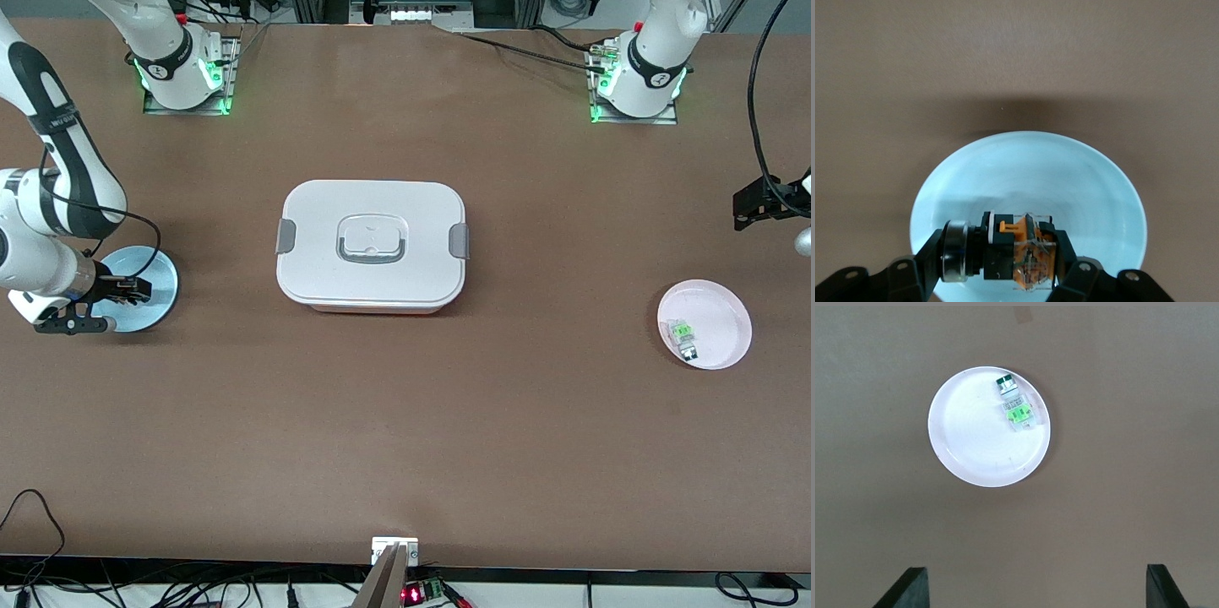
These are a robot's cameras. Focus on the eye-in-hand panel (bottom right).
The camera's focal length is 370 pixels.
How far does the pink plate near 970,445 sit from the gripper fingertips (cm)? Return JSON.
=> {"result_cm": 43.6}
